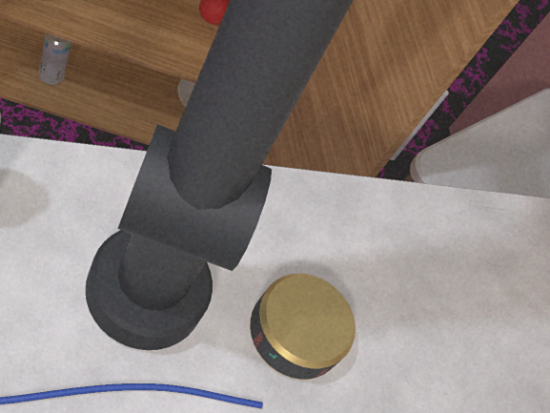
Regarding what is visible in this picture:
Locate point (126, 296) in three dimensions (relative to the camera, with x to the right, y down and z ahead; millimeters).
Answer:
(-116, 70, 665)

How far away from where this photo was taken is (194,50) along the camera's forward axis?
1649 millimetres

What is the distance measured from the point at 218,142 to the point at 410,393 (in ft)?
1.156

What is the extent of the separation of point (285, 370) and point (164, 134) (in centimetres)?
24.7

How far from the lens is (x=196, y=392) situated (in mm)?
677

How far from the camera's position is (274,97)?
0.471m

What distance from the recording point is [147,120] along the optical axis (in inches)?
71.39

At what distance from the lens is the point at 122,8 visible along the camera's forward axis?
1641mm

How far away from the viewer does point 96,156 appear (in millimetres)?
762

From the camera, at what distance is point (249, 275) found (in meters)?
0.754

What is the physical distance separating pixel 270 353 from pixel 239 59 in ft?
1.031

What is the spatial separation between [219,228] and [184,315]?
14.7 centimetres

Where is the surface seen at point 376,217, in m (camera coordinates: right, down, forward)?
(0.099, 0.011, 0.836)

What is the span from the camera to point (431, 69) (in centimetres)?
114.2

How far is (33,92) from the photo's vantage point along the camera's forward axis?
5.744 feet

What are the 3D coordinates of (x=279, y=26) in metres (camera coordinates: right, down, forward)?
(0.002, -0.091, 0.432)
